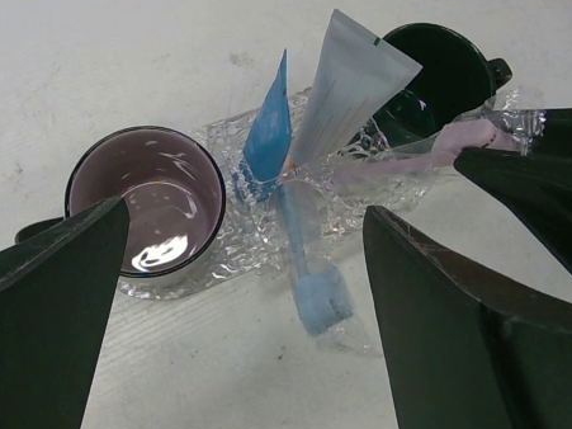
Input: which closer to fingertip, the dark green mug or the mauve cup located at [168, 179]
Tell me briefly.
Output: It's the mauve cup that's closer.
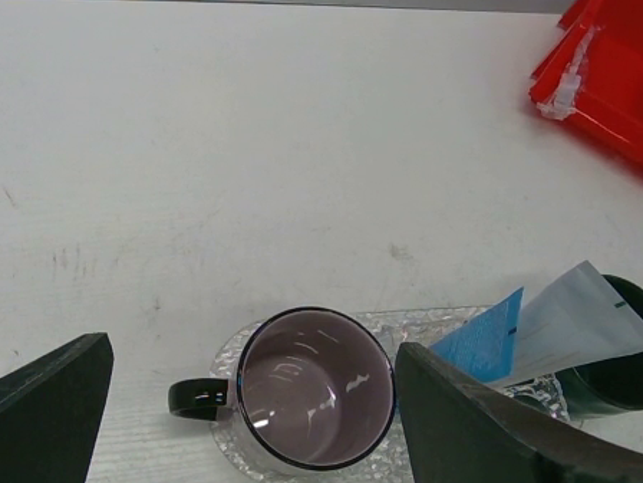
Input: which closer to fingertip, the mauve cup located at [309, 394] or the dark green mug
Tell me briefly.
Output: It's the mauve cup that's closer.
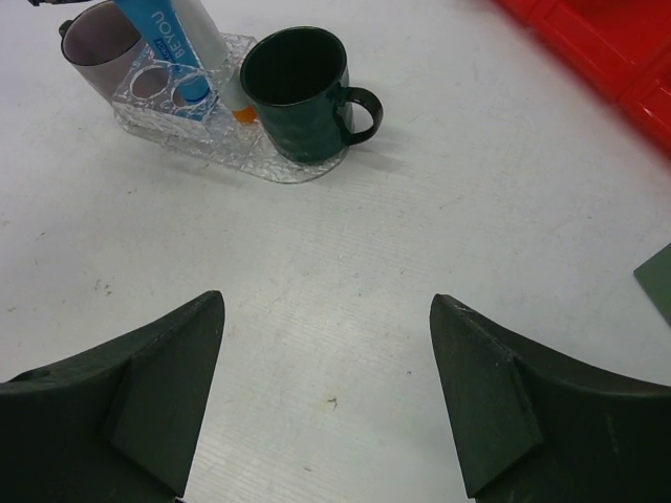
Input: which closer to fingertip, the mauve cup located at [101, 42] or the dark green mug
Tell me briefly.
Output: It's the dark green mug that's closer.
